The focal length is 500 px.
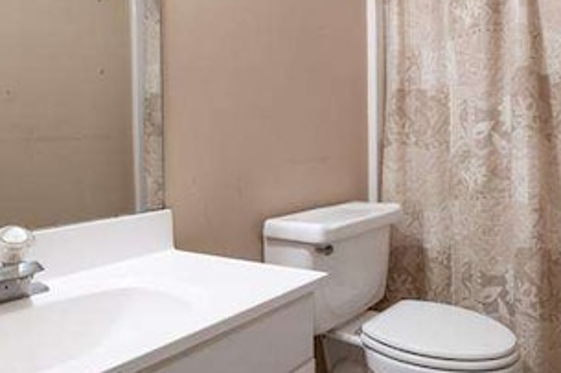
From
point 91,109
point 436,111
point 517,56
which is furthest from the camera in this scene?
point 436,111

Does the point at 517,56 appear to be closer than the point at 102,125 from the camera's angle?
No

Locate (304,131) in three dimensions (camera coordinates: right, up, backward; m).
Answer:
(0.09, 0.19, -1.65)

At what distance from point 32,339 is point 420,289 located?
1.27 meters

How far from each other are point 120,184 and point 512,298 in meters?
1.21

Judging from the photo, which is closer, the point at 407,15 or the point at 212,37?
the point at 212,37

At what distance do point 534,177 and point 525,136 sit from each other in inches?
5.2

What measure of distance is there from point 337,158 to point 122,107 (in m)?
0.80

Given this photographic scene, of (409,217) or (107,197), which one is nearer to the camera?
(107,197)

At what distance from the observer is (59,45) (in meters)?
1.12

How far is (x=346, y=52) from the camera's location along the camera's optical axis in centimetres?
180

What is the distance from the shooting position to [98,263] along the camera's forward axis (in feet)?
3.84

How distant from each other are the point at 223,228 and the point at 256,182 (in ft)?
0.55

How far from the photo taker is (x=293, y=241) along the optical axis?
146 cm

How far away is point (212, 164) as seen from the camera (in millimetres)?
1384

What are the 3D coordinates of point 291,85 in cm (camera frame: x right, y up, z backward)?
(5, 32, -159)

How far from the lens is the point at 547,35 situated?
143cm

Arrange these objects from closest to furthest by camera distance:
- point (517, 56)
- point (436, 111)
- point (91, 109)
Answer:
point (91, 109), point (517, 56), point (436, 111)

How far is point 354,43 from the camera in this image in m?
1.83

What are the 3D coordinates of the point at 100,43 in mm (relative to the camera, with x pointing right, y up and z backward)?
(-376, 320, -1177)

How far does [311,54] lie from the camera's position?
1.66 metres

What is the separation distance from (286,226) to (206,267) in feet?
1.20

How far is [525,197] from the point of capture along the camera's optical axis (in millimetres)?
1482
